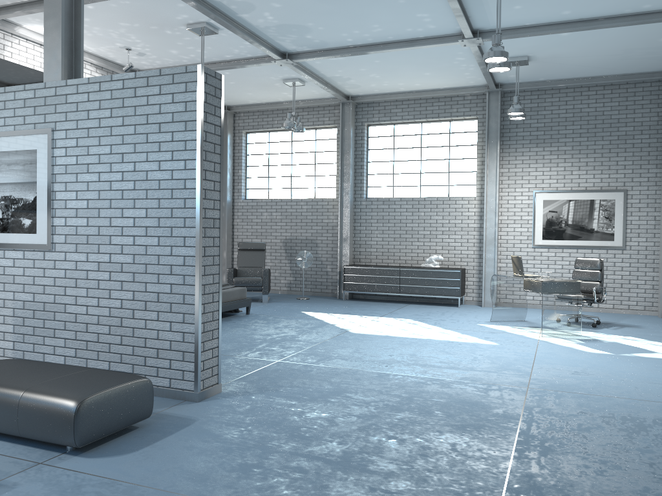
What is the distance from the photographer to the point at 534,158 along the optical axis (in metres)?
10.2

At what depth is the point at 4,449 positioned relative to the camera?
130 inches

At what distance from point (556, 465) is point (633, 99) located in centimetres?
838

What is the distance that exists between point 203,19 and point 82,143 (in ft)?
11.2

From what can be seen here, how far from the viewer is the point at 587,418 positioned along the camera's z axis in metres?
4.01

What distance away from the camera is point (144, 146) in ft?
14.5

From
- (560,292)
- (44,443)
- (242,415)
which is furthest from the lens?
(560,292)

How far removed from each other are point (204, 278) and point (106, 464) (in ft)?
5.13

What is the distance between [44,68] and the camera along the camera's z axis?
4.83 m

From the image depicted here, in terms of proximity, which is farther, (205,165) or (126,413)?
(205,165)

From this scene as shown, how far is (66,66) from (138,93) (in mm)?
988

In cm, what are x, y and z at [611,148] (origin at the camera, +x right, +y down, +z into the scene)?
(479, -170, 977)

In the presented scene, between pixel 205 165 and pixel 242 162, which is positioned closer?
pixel 205 165

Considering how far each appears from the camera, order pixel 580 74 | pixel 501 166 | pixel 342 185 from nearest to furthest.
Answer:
pixel 580 74
pixel 501 166
pixel 342 185

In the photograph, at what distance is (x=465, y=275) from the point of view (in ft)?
35.1

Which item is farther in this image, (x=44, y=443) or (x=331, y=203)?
(x=331, y=203)

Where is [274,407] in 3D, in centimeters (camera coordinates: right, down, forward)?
(-41, 116, 416)

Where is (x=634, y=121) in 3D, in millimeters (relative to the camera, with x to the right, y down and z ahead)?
(5099, -2123, 9631)

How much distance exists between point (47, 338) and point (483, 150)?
321 inches

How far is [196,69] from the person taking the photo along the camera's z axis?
4225mm

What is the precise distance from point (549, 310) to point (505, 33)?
3.65 metres

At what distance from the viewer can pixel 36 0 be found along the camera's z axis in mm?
6787

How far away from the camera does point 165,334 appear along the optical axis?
4368 mm
